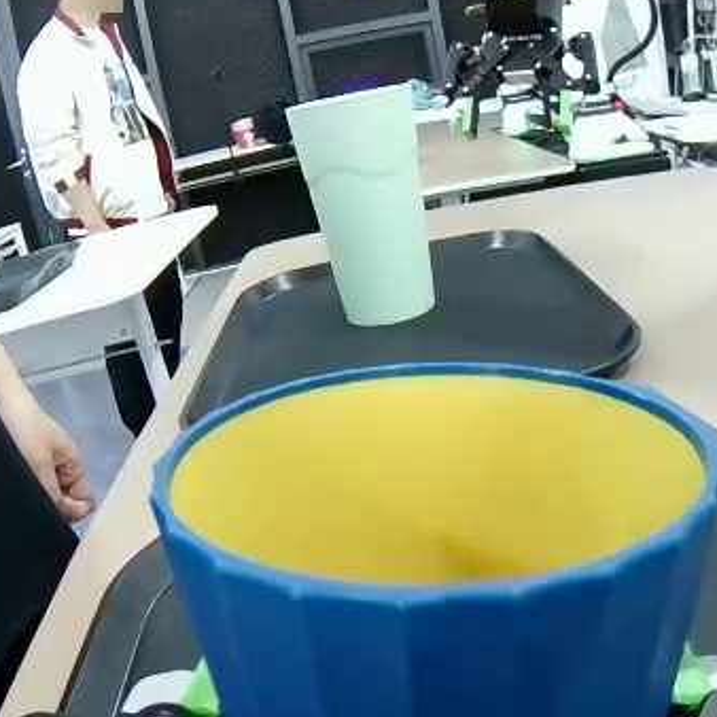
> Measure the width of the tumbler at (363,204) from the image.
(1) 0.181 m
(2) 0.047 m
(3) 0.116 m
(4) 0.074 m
4
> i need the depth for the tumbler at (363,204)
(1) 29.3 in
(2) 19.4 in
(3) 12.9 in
2
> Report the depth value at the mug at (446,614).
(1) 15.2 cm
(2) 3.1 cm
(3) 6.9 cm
3
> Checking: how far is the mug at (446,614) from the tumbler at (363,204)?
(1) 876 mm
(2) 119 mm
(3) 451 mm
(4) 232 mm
3
